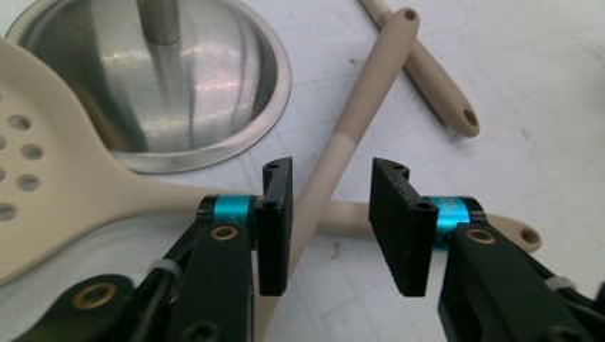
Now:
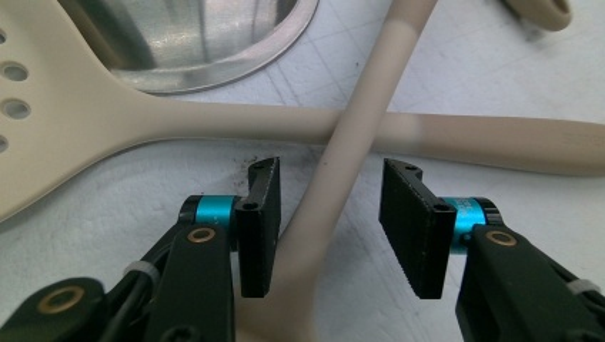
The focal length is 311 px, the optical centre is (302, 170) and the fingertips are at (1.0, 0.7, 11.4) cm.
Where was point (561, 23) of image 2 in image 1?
[473, 132]
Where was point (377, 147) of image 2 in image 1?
[322, 227]
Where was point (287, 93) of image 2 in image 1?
[254, 177]
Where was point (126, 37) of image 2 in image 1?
[126, 125]
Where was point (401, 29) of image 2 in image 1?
[343, 140]
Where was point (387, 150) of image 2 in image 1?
[330, 230]
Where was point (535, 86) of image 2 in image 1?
[455, 179]
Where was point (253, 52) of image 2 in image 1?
[230, 141]
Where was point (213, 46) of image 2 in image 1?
[198, 135]
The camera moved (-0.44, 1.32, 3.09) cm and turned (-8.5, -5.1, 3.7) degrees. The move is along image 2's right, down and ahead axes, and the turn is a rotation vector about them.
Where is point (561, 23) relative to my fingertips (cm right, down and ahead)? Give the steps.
Same point in image 1: (473, 132)
Lens distortion: small
Corrected for the turn = (473, 132) rotated by (8.5, 5.1, -3.7) degrees = (513, 67)
Parallax in x = 513 - 561 = -48 px
Pixels from centre = 513 - 302 = 211 px
Depth = (focal length × move right - pixels from centre × move ahead) / parallax = (311 × (-0.44) - 211 × 3.09) / (-48) = (-136.84 - 651.99) / (-48) = -788.83 / (-48) = 16.4 cm
Right of the camera ≈ 13.8 cm
Down from the camera ≈ -7.9 cm
From the fingertips = (right, down, depth) - fingertips = (13.8, -7.9, 16.4) - (1.0, 0.7, 11.4) = (12.8, -8.6, 5.0) cm
Between the fingers? no
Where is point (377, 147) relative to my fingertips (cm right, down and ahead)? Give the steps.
Same point in image 1: (322, 227)
Lens distortion: small
Corrected for the turn = (322, 227) rotated by (8.5, 5.1, -3.7) degrees = (352, 178)
Parallax in y = 178 - 147 = 31 px
Pixels from centre = 178 - 170 = 8 px
Depth = (focal length × move down - pixels from centre × move ahead) / parallax = (311 × 1.32 - 8 × 3.09) / 31 = (410.52 - 24.72) / 31 = 385.8 / 31 = 12.4 cm
Right of the camera = (x - centre x) × depth / focal length = (377 - 302) × 12.4 / 311 = 3.0 cm
Down from the camera = (y - centre y) × depth / focal length = (147 - 170) × 12.4 / 311 = -0.9 cm
From the fingertips = (right, down, depth) - fingertips = (3.0, -0.9, 12.4) - (1.0, 0.7, 11.4) = (2.0, -1.6, 1.0) cm
Between the fingers? no
